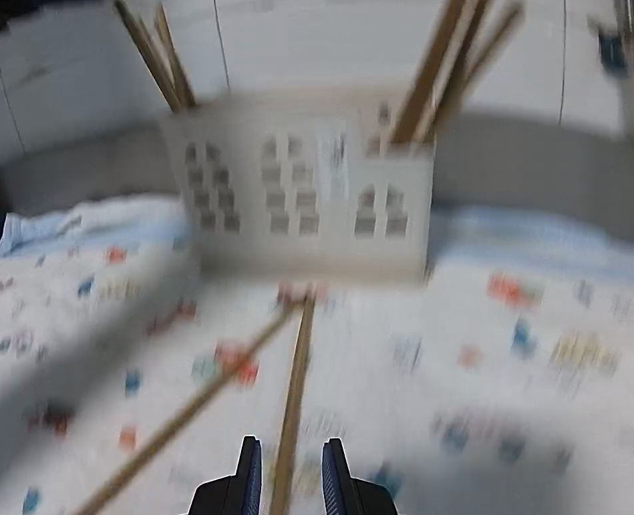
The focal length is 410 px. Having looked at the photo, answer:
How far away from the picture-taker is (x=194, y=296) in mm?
320

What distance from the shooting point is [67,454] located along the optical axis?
19.7cm

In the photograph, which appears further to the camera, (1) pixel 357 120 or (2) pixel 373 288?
(2) pixel 373 288

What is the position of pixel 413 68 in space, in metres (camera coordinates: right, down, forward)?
(0.092, -0.184, 0.357)

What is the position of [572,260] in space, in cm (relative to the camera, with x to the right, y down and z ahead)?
(23.8, -1.0, 33.3)

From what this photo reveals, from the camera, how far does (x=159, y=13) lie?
29.3 cm

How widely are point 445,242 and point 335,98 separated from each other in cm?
15.8

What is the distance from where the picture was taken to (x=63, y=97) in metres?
0.422

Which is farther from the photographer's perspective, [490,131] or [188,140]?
[490,131]

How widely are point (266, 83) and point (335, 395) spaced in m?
0.311

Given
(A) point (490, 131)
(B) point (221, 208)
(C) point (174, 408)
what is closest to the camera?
(C) point (174, 408)

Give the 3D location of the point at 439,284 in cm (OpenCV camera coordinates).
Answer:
(9.5, 1.8, 31.1)

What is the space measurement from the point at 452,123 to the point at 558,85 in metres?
0.123

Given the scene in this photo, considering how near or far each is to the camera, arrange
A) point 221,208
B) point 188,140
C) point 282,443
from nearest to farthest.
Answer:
point 282,443 < point 188,140 < point 221,208

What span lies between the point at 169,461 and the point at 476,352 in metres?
0.200

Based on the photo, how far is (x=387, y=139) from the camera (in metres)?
0.256

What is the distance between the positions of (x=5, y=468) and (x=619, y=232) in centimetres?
58.6

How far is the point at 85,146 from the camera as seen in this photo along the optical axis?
42.7 centimetres

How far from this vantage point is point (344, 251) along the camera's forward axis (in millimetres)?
303

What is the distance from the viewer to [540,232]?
36.8 centimetres

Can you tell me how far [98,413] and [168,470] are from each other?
0.236 feet

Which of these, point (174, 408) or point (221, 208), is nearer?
point (174, 408)

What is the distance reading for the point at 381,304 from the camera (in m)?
0.293
